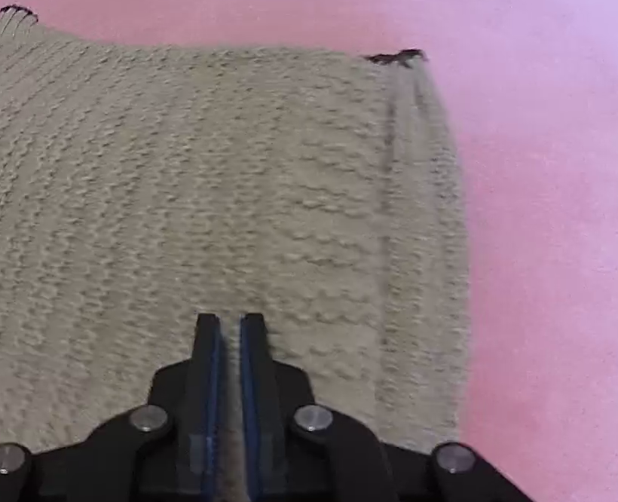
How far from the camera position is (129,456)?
0.070 meters

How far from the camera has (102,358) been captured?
0.385 feet

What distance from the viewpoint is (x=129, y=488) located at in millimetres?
64

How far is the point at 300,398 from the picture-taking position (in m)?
0.093

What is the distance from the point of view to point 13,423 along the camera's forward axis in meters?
0.109

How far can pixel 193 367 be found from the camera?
9.7cm

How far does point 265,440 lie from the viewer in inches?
3.18

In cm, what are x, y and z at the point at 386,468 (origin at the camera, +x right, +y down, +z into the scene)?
(1.4, 3.7, 7.2)

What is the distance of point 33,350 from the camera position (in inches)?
4.63

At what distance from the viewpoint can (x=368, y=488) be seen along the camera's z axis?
0.068 metres
